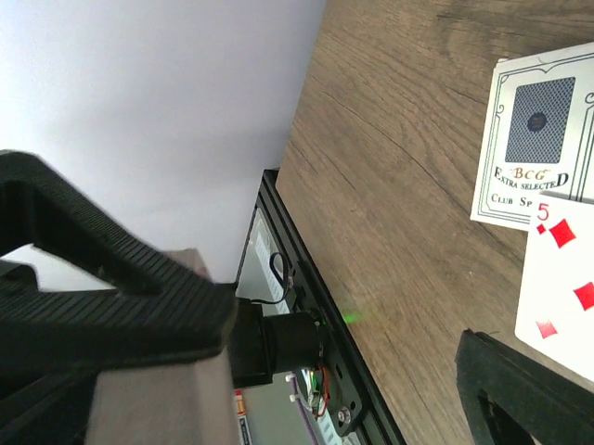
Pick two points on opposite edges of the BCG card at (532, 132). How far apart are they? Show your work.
Actual span ≈ 8.0 cm
Edges: (532, 57), (532, 212)
Apparent span = 212 - 57 = 155 px
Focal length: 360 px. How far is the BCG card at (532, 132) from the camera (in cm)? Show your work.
Depth = focal length · actual span / apparent span = 360 · 8.0 / 155 = 18.6 cm
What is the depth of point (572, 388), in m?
0.06
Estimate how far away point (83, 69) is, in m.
0.45
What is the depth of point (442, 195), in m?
0.26
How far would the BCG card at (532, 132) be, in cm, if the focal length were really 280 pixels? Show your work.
Depth = focal length · actual span / apparent span = 280 · 8.0 / 155 = 14.5 cm
